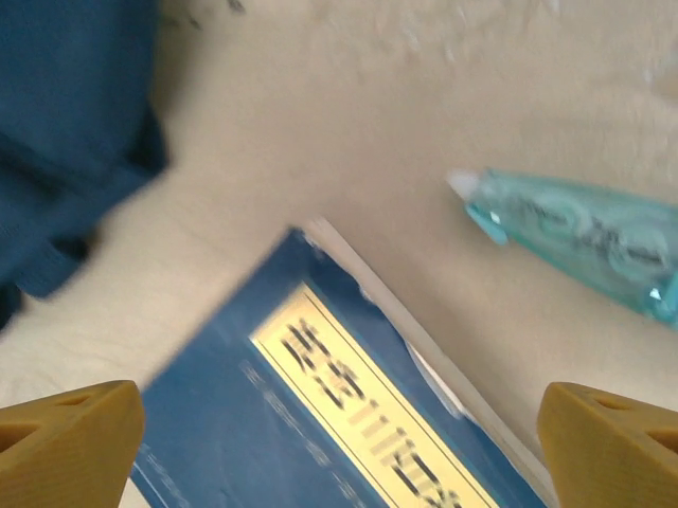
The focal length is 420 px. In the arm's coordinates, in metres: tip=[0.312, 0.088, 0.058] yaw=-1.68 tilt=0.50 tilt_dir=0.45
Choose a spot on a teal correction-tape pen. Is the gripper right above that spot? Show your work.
Teal correction-tape pen: at (577, 237)
Spot straight below the gripper: (371, 357)
Gap right in the picture ≈ 0.056 m
Gap up in the picture ≈ 0.036 m
Picture right, in the arm's axes = (cos(yaw), sin(yaw)) = (cos(-1.68), sin(-1.68)) = (-0.109, -0.994)
Picture up, in the arm's axes = (-sin(yaw), cos(yaw)) = (0.994, -0.109)
Move = gap right × picture right + gap up × picture up = 0.056 × (-0.109, -0.994) + 0.036 × (0.994, -0.109) = (0.030, -0.060) m
New position = tip + move = (0.312, 0.088) + (0.030, -0.060) = (0.342, 0.028) m
Distance to move = √(0.030² + (-0.060)²) = 0.067 m
Lined up (within 0.02 m)? 0.067 ≥ 0.02, so no
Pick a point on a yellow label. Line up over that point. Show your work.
Yellow label: at (371, 413)
Spot straight below the gripper: (371, 357)
Gap right in the picture ≈ 0.000 m
Gap up in the picture ≈ -0.018 m
Picture right, in the arm's axes = (cos(yaw), sin(yaw)) = (cos(-1.68), sin(-1.68)) = (-0.109, -0.994)
Picture up, in the arm's axes = (-sin(yaw), cos(yaw)) = (0.994, -0.109)
Move = gap right × picture right + gap up × picture up = 0.000 × (-0.109, -0.994) + (-0.018) × (0.994, -0.109) = (-0.018, 0.002) m
New position = tip + move = (0.312, 0.088) + (-0.018, 0.002) = (0.294, 0.090) m
Distance to move = √((-0.018)² + 0.002²) = 0.018 m
Already lined up (within 0.02 m)? 0.018 < 0.02, so yes
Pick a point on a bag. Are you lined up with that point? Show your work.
Bag: at (64, 118)
Spot straight below the gripper: (371, 357)
Gap right in the picture ≈ -0.098 m
Gap up in the picture ≈ 0.075 m
Picture right, in the arm's axes = (cos(yaw), sin(yaw)) = (cos(-1.68), sin(-1.68)) = (-0.109, -0.994)
Picture up, in the arm's axes = (-sin(yaw), cos(yaw)) = (0.994, -0.109)
Move = gap right × picture right + gap up × picture up = -0.098 × (-0.109, -0.994) + 0.075 × (0.994, -0.109) = (0.085, 0.089) m
New position = tip + move = (0.312, 0.088) + (0.085, 0.089) = (0.397, 0.177) m
Distance to move = √(0.085² + 0.089²) = 0.123 m
Lined up (within 0.02 m)? 0.123 ≥ 0.02, so no
